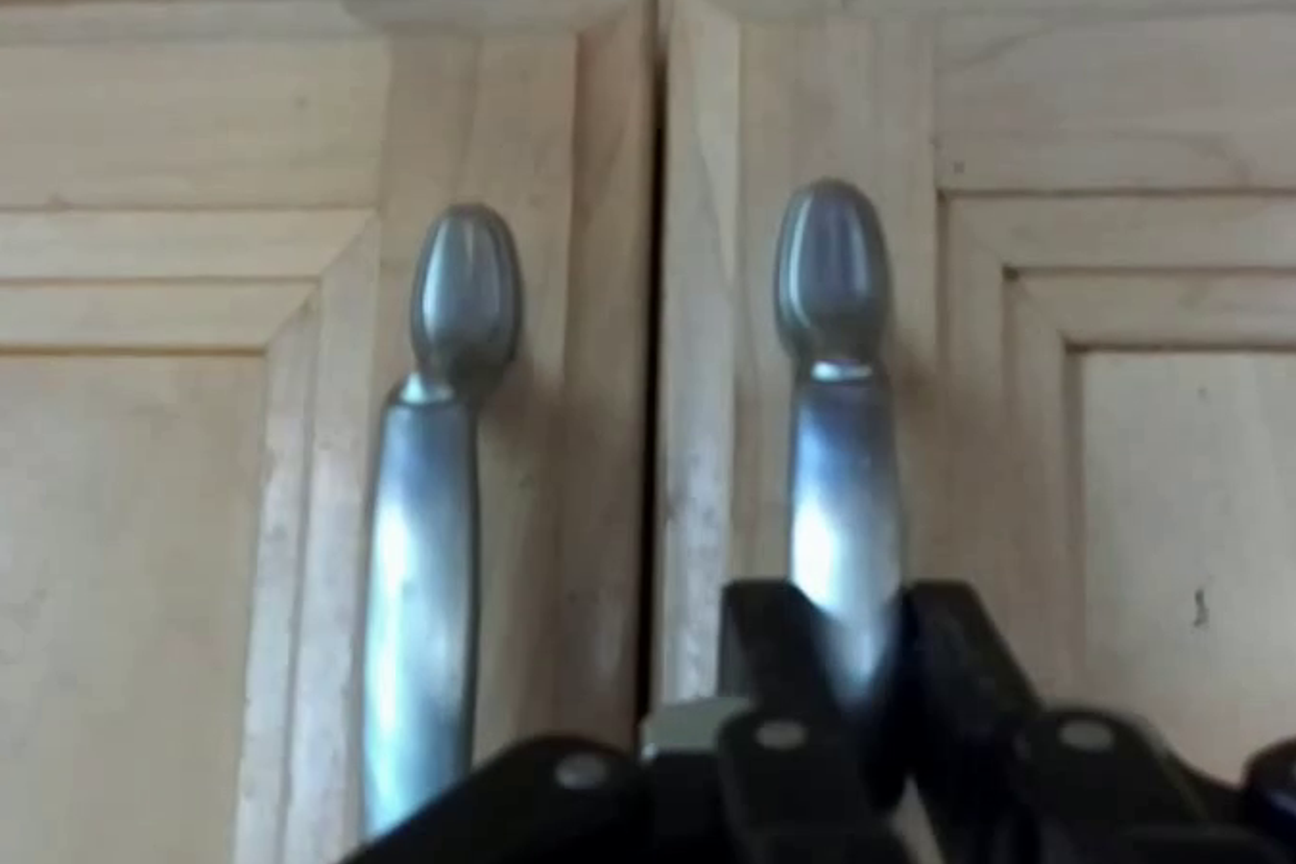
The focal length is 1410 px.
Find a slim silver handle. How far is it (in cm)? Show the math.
Pixel: (463, 312)
Endpoints: (372, 517), (477, 529)
Apparent span = sqrt((477 - 372)^2 + (529 - 517)^2) = 106 px
Physical span ≈ 1.3 cm
Depth = focal length * physical span / apparent span = 1410 * 1.3 / 106 = 17.3 cm
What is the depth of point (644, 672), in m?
0.190
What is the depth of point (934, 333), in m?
0.193
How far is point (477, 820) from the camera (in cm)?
11.2
